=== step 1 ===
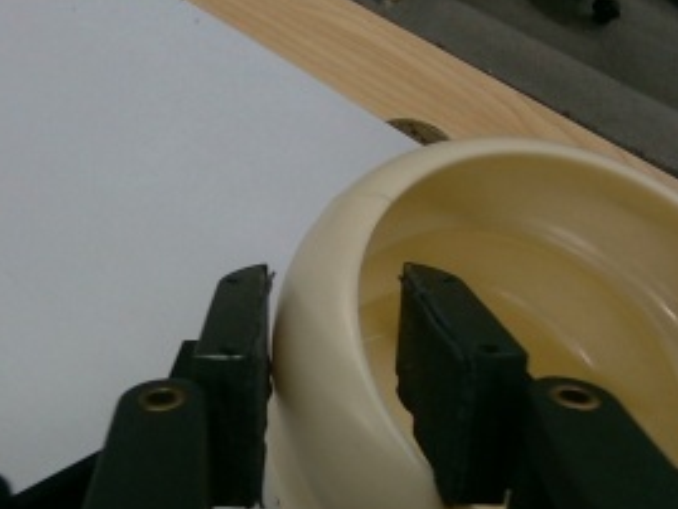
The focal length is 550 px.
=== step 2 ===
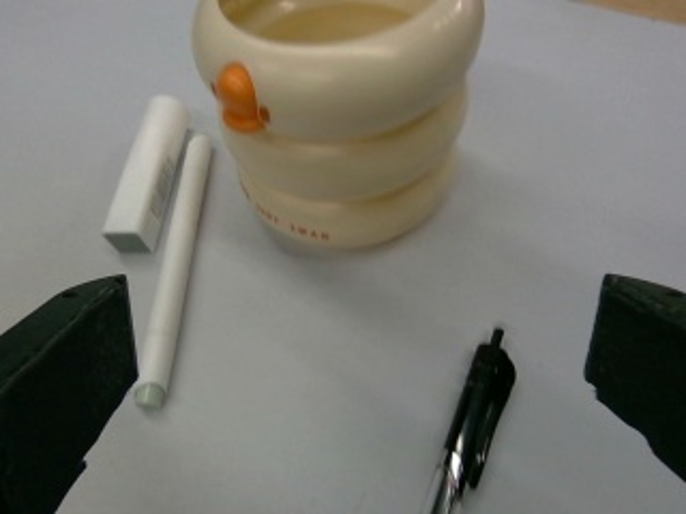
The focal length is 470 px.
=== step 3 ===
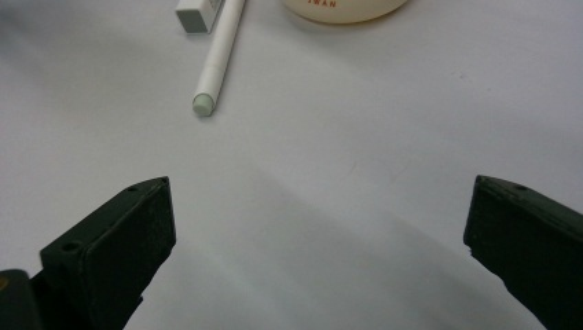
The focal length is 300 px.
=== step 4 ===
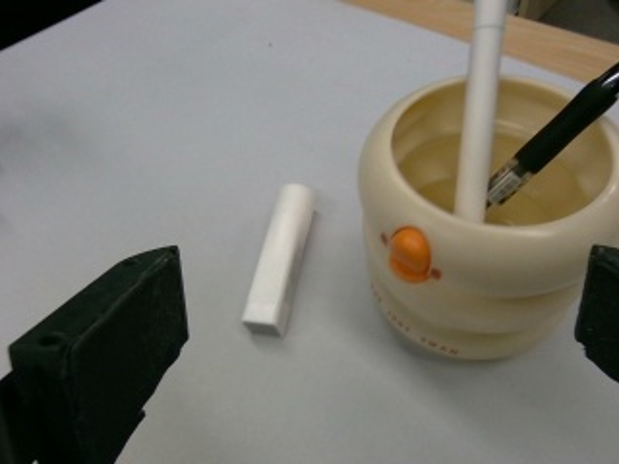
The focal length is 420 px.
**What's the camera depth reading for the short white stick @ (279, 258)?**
232 millimeters.

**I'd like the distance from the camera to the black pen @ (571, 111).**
134 millimeters.

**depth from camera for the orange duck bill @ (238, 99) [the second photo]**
142 millimeters.

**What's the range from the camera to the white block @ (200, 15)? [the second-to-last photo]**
197 millimeters.

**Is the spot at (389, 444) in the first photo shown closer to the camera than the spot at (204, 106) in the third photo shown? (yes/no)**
Yes.

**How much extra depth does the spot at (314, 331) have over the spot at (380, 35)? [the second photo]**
52 millimeters.

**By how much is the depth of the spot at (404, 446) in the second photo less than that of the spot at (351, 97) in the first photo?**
135 millimeters.

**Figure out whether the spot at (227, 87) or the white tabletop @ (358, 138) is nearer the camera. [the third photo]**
The white tabletop @ (358, 138).

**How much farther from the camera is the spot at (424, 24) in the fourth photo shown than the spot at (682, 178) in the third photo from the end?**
192 millimeters.

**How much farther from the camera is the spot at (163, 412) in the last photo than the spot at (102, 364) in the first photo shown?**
33 millimeters.

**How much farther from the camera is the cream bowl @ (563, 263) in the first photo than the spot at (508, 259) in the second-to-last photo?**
96 millimeters.

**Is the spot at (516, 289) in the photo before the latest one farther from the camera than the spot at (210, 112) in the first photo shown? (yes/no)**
No.

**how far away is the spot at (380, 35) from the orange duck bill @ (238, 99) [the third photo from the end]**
48 millimeters.

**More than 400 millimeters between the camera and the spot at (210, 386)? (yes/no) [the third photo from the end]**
No.

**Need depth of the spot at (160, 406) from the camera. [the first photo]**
65 millimeters.

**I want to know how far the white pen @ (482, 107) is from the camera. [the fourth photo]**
152 millimeters.

